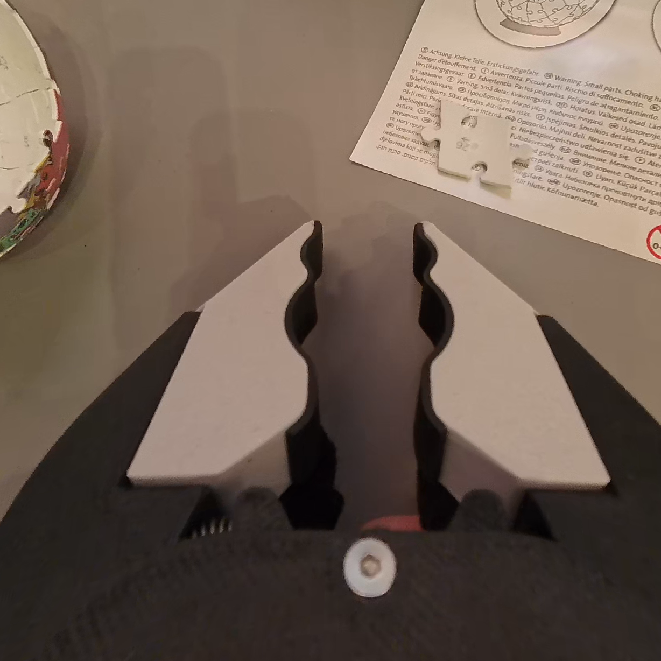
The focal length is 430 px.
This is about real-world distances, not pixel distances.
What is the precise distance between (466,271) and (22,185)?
0.144m

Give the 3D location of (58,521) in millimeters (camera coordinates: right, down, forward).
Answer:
(-35, 24, 65)

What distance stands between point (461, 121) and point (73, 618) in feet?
0.532

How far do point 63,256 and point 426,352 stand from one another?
0.158 m

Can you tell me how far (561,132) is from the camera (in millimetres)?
138

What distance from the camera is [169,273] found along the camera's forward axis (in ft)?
0.580

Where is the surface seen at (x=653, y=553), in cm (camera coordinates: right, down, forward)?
(4.1, 2.8, 5.6)

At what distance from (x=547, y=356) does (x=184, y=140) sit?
6.70 inches

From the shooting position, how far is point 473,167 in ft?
0.479

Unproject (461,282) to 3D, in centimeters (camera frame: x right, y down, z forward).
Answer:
(3.2, -1.2, 10.2)

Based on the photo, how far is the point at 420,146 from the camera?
15.3 cm

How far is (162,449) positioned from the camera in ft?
0.236

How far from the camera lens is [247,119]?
0.577 ft

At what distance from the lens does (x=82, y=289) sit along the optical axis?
7.39 inches

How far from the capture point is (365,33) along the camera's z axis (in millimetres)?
165

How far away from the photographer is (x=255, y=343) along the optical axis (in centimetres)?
8.9
